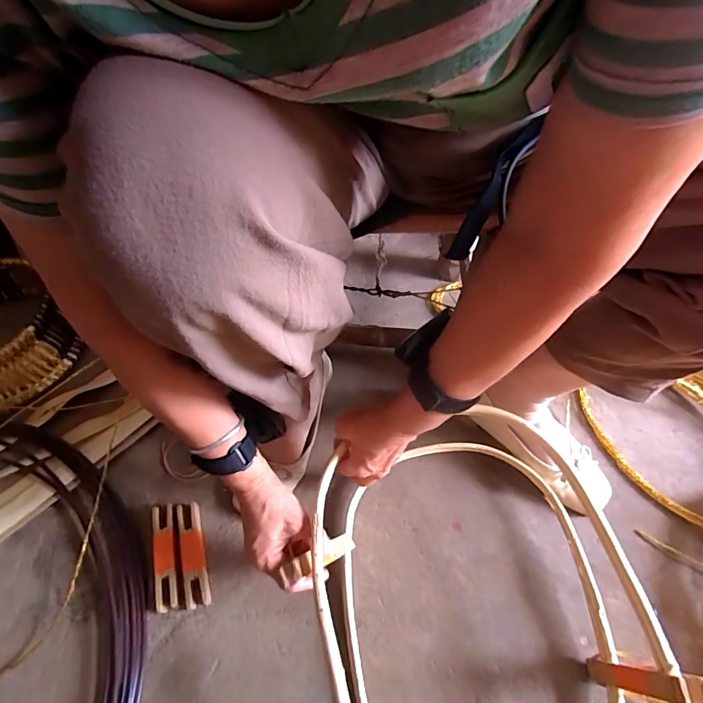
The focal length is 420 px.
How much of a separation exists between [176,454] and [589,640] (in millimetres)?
551

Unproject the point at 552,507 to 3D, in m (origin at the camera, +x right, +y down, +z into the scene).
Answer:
(0.246, 0.190, 0.508)

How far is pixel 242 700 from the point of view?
431mm

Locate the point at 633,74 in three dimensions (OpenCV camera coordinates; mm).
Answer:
(106, -104, 156)

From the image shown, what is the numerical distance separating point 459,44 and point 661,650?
48.1 cm

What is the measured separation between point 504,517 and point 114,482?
51.9 centimetres

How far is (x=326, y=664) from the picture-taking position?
1.471 feet

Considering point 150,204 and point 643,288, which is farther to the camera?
point 643,288

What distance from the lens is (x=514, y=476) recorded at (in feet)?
1.822

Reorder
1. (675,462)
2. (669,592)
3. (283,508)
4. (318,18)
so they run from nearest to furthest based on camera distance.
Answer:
(318,18) < (283,508) < (669,592) < (675,462)

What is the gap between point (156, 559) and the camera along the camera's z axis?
490mm

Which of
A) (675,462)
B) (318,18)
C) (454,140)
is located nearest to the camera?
(318,18)

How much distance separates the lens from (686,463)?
1.888 ft

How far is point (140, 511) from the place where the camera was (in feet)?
1.811

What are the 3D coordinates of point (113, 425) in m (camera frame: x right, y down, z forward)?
(-0.336, 0.105, 0.588)

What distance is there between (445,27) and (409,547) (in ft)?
1.697

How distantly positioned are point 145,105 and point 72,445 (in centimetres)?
59.0

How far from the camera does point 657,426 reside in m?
0.609

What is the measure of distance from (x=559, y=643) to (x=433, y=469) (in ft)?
0.743

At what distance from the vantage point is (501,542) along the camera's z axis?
1.680 feet

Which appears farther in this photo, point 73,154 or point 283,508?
point 283,508

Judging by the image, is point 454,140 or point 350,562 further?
point 350,562

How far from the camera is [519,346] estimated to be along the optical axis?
0.279 meters
